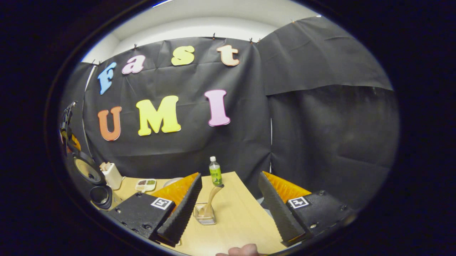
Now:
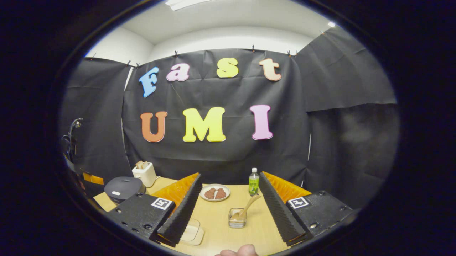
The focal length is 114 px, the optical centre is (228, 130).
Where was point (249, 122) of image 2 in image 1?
[205, 108]
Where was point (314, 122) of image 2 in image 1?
[274, 105]
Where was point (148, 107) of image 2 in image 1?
[104, 104]
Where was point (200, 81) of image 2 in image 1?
[153, 71]
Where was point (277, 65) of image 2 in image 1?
[236, 51]
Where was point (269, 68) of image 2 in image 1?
[227, 54]
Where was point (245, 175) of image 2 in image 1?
[206, 165]
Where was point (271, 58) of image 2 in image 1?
[231, 45]
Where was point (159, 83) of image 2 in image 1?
[115, 78]
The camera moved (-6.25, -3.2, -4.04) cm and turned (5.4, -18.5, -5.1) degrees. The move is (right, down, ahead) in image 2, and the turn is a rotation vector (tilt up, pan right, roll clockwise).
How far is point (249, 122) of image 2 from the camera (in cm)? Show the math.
In image 1: (205, 108)
Lens distortion: small
With the camera's turn undone = (205, 108) rotated by (-5.4, 18.5, 5.1) degrees = (244, 119)
Shift in x = 244 - 249 = -5 px, too small to triangulate
Depth: about 86.8 cm
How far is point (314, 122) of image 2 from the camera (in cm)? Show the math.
In image 1: (274, 105)
Lens distortion: too large to triangulate
Depth: about 76.0 cm
